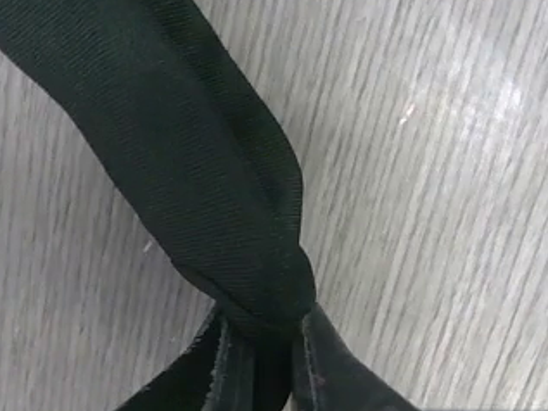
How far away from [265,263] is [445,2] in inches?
2.44

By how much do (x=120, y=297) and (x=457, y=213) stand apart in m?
0.076

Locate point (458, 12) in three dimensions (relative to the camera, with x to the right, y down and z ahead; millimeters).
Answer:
(36, -38, 133)

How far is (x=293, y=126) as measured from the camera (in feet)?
0.462

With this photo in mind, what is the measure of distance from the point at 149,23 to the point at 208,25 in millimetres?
11

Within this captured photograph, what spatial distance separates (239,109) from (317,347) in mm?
52

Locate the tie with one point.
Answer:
(130, 71)

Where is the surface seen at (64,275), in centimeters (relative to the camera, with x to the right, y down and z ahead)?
(-4.7, 1.6, 15.2)

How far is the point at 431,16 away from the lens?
0.439 ft

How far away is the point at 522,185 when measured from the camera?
0.463ft

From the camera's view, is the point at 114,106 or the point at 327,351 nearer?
the point at 327,351

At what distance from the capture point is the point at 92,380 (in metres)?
0.158

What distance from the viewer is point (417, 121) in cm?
13.9

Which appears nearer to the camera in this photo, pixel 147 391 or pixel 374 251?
pixel 147 391

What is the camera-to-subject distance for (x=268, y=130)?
0.138 metres

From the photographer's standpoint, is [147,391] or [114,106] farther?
[114,106]

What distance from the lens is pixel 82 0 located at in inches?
5.18

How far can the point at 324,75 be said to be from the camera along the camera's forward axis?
0.452 ft
